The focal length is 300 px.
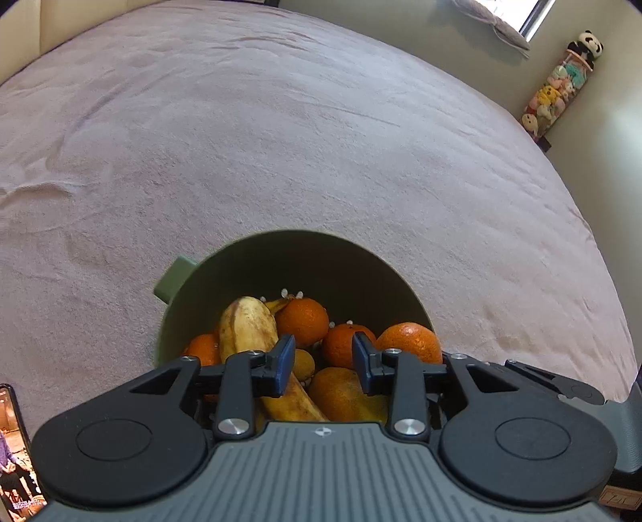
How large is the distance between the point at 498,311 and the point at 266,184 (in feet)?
1.141

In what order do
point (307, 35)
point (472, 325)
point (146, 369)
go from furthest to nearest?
point (307, 35) → point (472, 325) → point (146, 369)

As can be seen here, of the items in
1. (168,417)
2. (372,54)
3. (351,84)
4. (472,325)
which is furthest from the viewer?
(372,54)

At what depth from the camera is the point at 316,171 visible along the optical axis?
388 mm

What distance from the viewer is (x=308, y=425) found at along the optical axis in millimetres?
63

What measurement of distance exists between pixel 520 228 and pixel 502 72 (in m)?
2.004

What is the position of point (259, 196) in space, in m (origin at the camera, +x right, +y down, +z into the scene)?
(-0.072, -0.083, 0.332)

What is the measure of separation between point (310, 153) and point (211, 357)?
32.7 cm

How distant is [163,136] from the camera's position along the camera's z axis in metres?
0.339

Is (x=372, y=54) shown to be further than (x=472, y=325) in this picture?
Yes

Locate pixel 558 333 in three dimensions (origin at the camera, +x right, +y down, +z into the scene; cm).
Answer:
(40.1, 11.1, 38.4)

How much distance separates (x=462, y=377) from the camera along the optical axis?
0.080 m

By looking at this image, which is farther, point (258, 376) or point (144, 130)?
point (144, 130)

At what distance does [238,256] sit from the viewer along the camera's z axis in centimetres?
20.4

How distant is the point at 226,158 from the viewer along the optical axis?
0.350 meters

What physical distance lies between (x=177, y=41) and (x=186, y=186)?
58.1cm

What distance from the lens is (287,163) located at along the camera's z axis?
14.97 inches

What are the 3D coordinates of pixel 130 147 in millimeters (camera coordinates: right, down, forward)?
(-251, -158, 310)

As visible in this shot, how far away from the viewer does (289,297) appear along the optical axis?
0.770 ft

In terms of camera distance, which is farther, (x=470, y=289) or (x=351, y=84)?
(x=351, y=84)

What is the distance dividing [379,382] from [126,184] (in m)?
0.332

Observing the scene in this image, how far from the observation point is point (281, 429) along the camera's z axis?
0.200ft

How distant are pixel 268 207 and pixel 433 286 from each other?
0.215 meters
